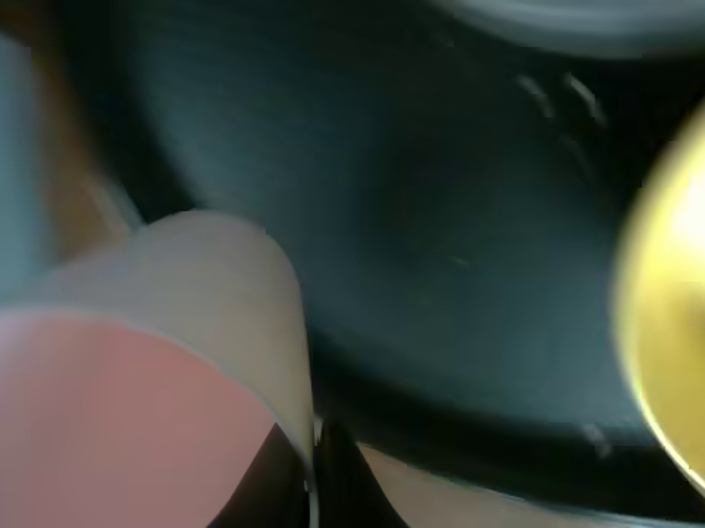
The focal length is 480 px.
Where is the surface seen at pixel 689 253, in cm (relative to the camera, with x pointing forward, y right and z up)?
(12.8, 8.5, 0.3)

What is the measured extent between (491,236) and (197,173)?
0.113m

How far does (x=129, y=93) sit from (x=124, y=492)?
14.7 centimetres

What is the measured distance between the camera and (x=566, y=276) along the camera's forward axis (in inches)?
5.89

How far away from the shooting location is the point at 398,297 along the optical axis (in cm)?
17.4

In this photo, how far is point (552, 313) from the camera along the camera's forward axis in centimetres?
15.5

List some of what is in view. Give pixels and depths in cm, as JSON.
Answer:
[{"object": "cup wall", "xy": [94, 383], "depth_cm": 11.6}]

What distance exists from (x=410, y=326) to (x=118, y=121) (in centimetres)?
14.5

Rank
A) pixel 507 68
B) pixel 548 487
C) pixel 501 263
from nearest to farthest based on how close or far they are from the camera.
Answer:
pixel 507 68, pixel 501 263, pixel 548 487

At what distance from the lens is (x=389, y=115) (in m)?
0.150

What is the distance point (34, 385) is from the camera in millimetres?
101

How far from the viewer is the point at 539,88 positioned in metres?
0.133

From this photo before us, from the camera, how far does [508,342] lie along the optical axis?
0.165m

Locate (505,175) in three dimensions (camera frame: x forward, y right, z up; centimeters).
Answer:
(14.5, 4.5, 2.6)

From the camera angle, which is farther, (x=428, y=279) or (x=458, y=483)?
(x=458, y=483)

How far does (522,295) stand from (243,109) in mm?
114

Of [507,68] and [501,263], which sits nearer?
[507,68]

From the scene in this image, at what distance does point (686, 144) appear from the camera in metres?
0.126
